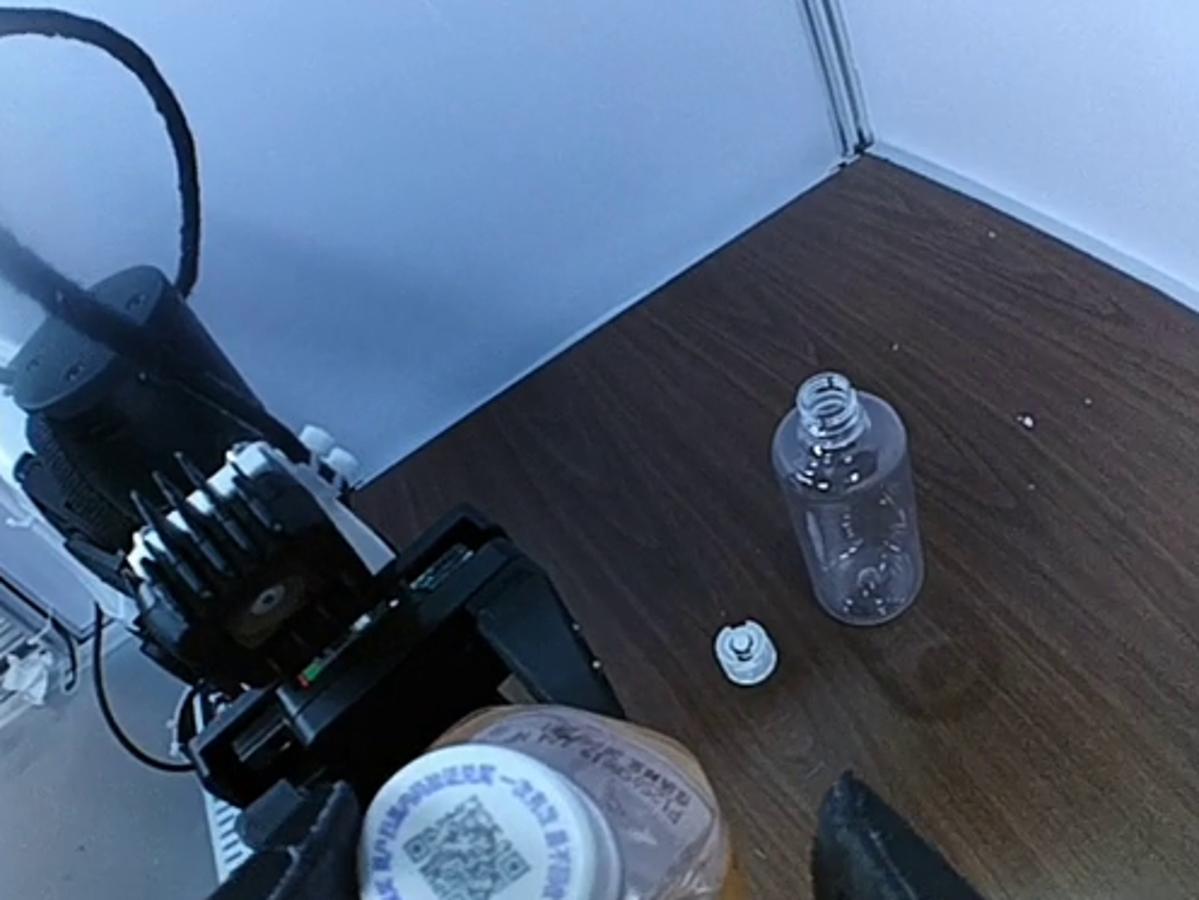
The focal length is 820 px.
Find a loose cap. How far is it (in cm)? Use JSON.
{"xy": [746, 655], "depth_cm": 45.4}
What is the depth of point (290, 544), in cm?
14.3
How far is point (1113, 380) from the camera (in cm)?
49.3
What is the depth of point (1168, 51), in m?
0.425
